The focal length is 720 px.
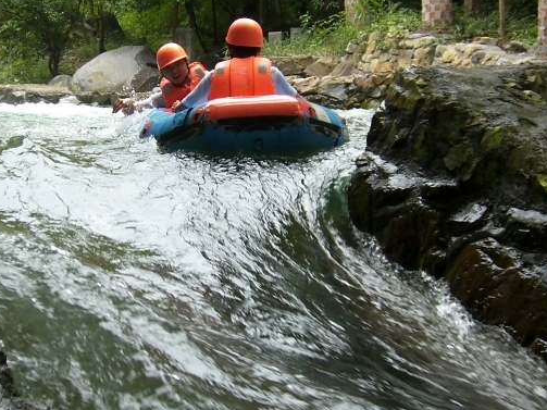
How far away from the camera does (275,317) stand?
367 centimetres

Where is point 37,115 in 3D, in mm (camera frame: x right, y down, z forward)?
(-3613, -1361, 10732)

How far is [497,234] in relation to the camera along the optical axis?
3826 millimetres

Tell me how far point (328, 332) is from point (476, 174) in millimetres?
1320

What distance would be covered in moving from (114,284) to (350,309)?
1.23 m

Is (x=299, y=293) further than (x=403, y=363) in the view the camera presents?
Yes

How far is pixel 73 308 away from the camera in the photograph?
330cm

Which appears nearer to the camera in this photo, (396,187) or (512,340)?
(512,340)

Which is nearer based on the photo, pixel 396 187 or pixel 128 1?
pixel 396 187

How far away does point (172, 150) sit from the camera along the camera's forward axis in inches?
249

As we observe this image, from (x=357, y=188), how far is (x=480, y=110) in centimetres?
97

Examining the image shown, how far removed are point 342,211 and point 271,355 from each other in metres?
1.92

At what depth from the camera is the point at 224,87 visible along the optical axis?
643cm

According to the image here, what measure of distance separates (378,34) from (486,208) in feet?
29.5

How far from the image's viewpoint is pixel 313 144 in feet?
20.5

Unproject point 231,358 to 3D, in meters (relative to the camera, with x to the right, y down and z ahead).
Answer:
(-0.18, 0.64, 3.10)

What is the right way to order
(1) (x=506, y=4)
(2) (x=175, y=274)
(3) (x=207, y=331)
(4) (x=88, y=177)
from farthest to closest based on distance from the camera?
(1) (x=506, y=4) → (4) (x=88, y=177) → (2) (x=175, y=274) → (3) (x=207, y=331)

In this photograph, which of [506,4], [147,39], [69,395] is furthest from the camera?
[147,39]

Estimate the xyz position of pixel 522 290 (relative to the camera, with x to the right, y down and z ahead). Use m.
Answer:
(1.16, 0.39, 3.53)

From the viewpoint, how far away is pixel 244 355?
3173mm

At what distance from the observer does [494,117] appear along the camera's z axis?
4316 millimetres

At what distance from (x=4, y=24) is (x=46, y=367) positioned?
1591cm

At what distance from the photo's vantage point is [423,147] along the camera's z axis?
470cm
